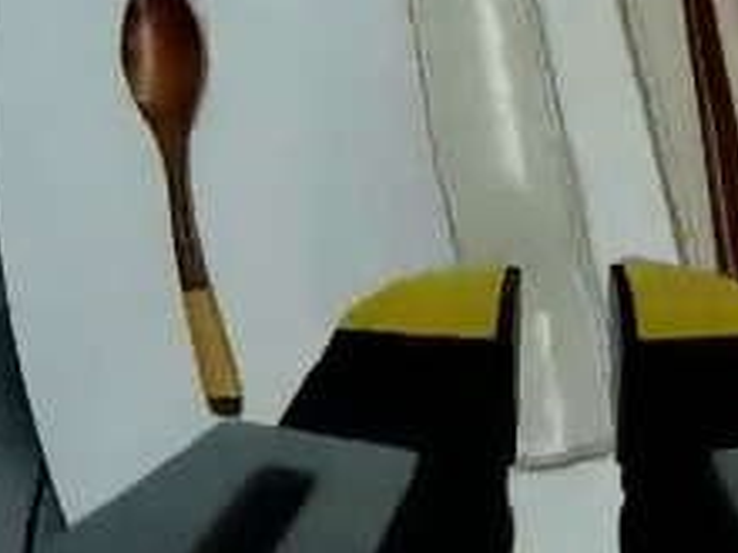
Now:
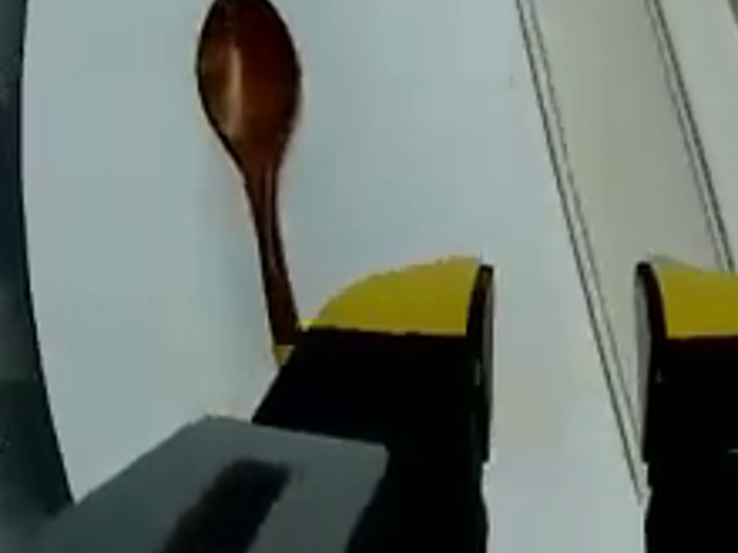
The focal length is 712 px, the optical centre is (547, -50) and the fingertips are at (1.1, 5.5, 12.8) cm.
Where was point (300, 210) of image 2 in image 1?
[207, 174]
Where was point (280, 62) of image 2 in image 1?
[189, 43]
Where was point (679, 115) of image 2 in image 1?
[547, 96]
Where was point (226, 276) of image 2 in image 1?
[147, 233]
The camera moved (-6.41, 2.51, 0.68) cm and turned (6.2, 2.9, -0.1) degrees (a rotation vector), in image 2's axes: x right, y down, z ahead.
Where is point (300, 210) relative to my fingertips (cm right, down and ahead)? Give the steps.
In image 1: (207, 174)
Lens distortion: too large to triangulate
Depth by eye ≈ 23.3 cm
Right of the camera ≈ -8.9 cm
Down from the camera ≈ 9.4 cm
Offset = (right, down, depth) − fingertips = (-8.9, 9.4, 23.3) − (1.1, 5.5, 12.8) = (-10.0, 3.9, 10.5) cm
If I closed now, would that point be between the fingertips? no
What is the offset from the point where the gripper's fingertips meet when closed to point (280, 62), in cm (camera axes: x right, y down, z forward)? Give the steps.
In image 1: (189, 43)
Lens distortion: too large to triangulate
Depth by eye ≈ 24.5 cm
Right of the camera ≈ -9.8 cm
Down from the camera ≈ 4.1 cm
Offset = (right, down, depth) − fingertips = (-9.8, 4.1, 24.5) − (1.1, 5.5, 12.8) = (-10.9, -1.4, 11.7) cm
If I closed now, would that point be between the fingertips? no
